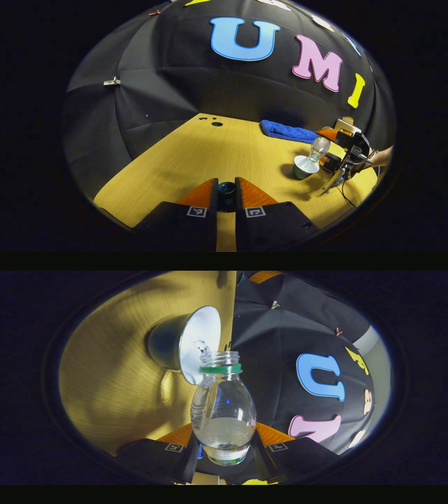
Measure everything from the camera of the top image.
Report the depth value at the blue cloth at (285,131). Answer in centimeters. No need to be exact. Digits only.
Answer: 50
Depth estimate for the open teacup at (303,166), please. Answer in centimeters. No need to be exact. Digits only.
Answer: 22
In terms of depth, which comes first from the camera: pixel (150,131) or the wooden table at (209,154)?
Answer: wooden table at (209,154)
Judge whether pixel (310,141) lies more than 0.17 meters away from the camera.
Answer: yes
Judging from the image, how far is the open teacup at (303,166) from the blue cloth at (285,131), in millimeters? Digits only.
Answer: 314
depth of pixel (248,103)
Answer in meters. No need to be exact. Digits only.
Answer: 0.54
